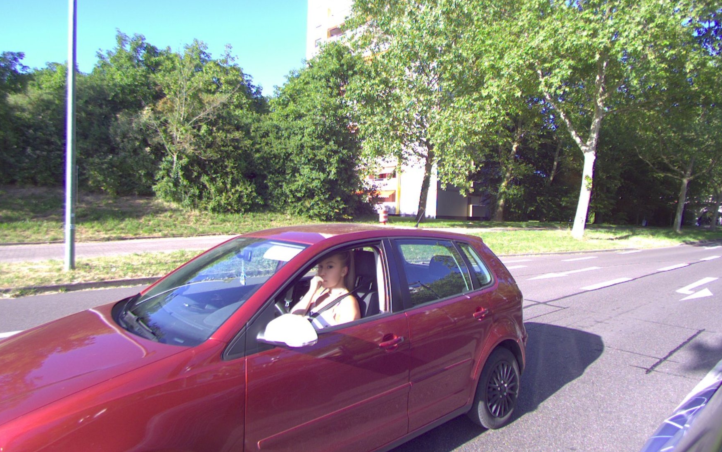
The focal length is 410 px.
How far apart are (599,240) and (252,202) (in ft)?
59.1

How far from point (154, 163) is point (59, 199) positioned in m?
4.25

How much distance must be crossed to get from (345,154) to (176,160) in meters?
9.05

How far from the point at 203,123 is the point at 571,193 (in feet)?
113

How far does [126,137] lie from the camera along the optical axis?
18894 mm

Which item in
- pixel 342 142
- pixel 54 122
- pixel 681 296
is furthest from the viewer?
pixel 342 142

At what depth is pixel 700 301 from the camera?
7882mm

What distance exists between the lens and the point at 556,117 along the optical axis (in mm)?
27997

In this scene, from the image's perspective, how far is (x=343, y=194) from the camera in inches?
933

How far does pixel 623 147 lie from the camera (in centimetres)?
4344

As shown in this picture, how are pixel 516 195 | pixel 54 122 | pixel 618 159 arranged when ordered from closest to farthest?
pixel 54 122
pixel 516 195
pixel 618 159

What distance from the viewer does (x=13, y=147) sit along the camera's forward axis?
666 inches

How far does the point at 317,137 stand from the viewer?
2247cm

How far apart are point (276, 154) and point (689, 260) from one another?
731 inches

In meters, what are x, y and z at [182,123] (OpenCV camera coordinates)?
(-8.52, -4.71, 19.18)

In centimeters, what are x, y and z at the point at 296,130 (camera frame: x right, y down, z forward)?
(-370, -520, 2308)

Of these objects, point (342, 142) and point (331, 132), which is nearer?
point (331, 132)

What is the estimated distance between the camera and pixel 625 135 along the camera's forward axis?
42.7m

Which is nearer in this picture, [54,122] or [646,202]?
[54,122]

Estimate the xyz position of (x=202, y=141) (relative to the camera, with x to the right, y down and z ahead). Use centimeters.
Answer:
(-766, -392, 1947)

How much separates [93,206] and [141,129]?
468 centimetres

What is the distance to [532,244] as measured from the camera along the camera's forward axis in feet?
61.3

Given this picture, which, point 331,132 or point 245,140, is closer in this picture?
point 245,140
